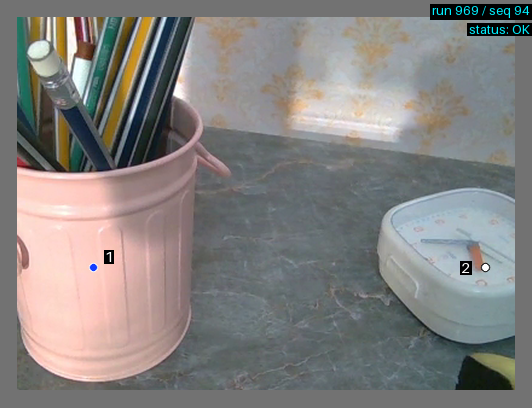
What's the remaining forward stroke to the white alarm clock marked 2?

14.4 cm

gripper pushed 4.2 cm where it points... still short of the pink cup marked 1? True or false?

true

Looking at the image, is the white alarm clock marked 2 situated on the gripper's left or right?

right

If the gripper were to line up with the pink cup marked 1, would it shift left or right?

left

